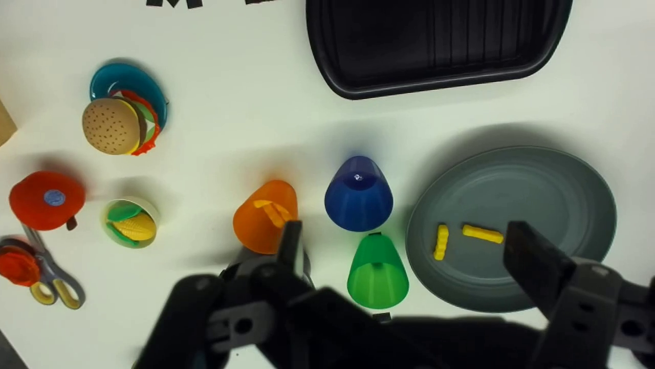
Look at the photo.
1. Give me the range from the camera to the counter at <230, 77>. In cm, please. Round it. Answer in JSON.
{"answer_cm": 45}
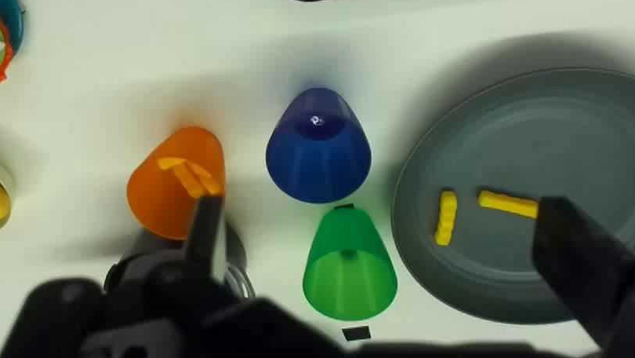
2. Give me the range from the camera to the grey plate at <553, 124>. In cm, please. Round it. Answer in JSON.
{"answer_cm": 49}
